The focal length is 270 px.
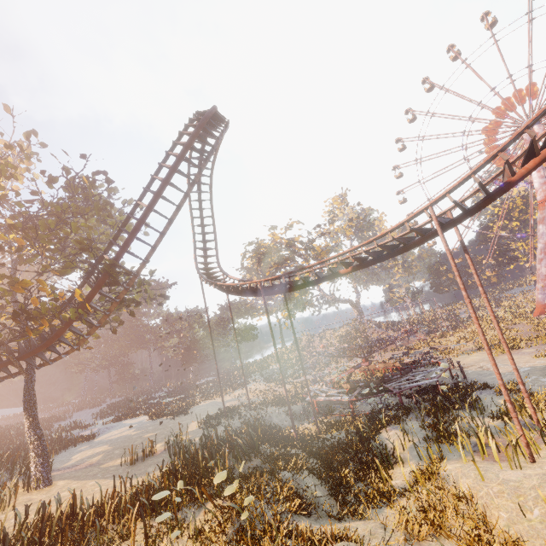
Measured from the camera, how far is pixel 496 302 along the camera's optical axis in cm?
6272

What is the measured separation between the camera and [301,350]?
5803cm

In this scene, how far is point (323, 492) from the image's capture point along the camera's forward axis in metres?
10.1

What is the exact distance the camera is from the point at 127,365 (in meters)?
68.9

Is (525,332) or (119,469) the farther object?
(525,332)

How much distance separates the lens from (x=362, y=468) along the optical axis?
11.8 metres

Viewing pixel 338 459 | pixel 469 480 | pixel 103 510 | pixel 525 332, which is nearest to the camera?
pixel 469 480

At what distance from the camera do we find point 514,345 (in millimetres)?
24125

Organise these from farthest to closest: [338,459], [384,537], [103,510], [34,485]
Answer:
[34,485] > [338,459] > [103,510] > [384,537]

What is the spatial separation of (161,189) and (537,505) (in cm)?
1859

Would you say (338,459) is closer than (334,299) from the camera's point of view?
Yes

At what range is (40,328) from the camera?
1269 centimetres

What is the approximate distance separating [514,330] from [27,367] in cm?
4400

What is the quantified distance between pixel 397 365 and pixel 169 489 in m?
21.0

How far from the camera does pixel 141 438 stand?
857 inches

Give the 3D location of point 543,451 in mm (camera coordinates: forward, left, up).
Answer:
(9391, -9288, -6148)

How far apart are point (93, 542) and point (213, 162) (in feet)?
81.3

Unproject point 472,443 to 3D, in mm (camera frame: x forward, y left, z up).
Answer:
(11477, -8374, -7155)

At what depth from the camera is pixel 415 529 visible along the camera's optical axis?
7660mm

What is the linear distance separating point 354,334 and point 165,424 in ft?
108

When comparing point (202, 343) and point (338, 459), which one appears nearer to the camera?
point (338, 459)

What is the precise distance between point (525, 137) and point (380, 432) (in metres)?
50.6

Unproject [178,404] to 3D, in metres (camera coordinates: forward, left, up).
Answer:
(32.00, 11.05, -15.45)
